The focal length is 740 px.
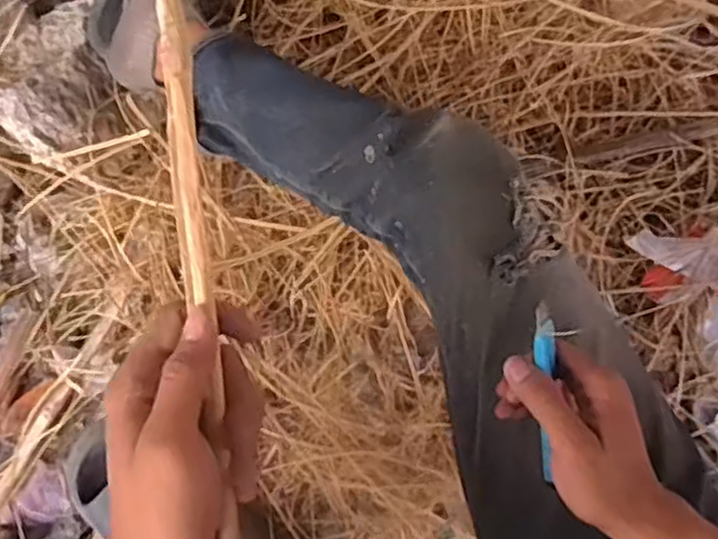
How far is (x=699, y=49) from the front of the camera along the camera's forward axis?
866 millimetres

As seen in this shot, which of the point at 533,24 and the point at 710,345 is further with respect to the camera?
the point at 533,24

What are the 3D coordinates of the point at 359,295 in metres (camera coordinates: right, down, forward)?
(0.005, 0.028, 0.858)

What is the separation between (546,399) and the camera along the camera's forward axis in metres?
0.450

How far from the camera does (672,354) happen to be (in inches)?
31.91

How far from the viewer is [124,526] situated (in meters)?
0.343

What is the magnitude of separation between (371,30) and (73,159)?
390 millimetres

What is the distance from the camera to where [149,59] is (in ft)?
2.783

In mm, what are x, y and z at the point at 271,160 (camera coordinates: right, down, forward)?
(-85, -113, 756)

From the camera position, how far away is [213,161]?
89.0 centimetres

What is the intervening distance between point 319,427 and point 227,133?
33.6cm

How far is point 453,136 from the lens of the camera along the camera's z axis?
2.024 feet

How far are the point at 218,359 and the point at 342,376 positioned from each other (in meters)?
0.465

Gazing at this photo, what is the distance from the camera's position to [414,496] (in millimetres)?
789

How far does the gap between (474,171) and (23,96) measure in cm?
56.0

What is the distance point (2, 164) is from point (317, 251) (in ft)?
1.335

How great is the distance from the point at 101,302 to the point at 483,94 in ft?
1.696

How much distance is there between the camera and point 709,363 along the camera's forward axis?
790mm

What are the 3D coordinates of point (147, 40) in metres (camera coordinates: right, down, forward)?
(-0.235, -0.260, 0.839)
